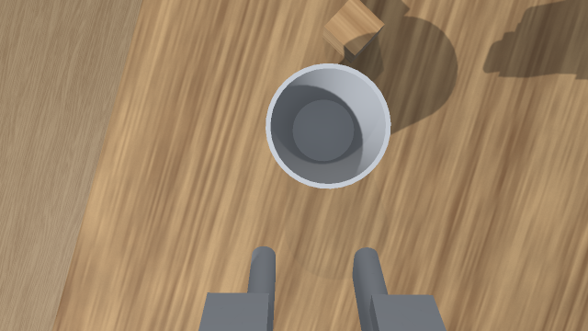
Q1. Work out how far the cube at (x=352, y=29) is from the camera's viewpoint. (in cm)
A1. 31.4 centimeters.

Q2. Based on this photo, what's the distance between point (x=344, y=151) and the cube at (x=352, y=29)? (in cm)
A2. 9.0 centimeters.

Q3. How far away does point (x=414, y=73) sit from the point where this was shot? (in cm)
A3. 34.4 centimeters.

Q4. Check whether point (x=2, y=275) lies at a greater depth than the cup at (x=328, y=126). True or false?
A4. True.

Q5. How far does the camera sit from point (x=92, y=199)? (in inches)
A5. 14.0 inches.

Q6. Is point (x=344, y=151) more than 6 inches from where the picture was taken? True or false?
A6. True.

